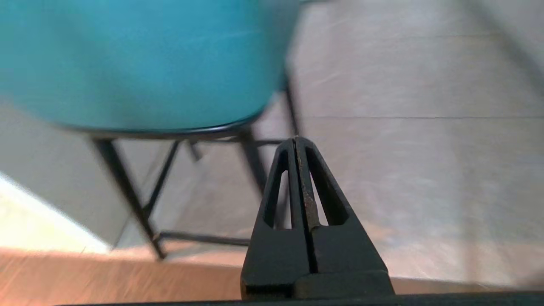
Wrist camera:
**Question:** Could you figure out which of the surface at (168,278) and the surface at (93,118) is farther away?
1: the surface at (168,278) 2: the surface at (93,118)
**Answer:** 1

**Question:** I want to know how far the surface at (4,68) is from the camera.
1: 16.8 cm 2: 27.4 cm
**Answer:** 2

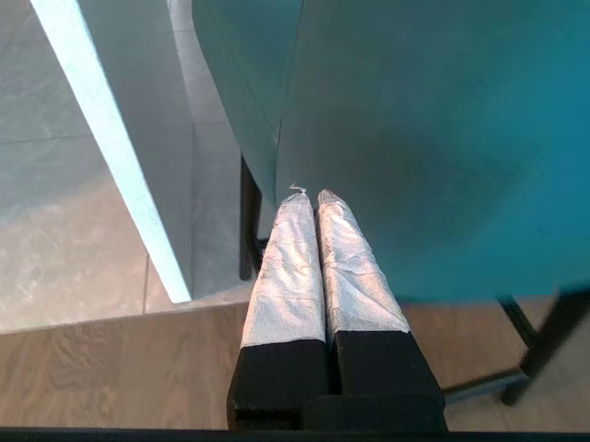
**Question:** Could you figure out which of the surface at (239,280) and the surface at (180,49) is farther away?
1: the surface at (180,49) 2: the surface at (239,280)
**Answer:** 1

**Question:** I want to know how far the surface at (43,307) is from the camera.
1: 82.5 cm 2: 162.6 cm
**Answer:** 1

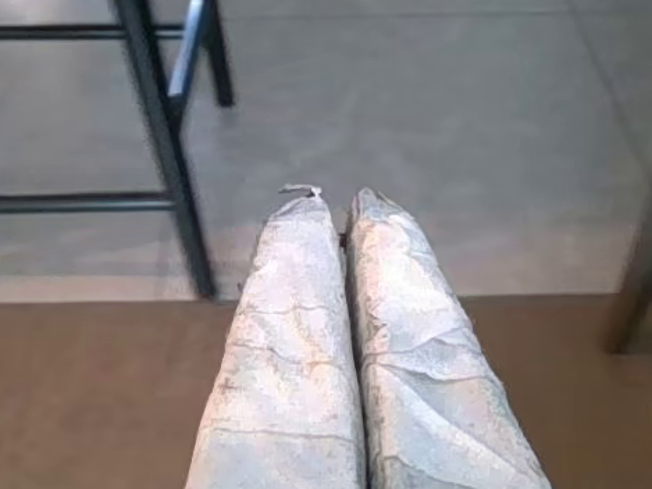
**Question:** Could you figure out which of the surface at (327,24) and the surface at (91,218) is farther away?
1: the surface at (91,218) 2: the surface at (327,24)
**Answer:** 2

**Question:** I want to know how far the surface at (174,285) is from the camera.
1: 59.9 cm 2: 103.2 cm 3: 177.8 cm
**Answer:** 2

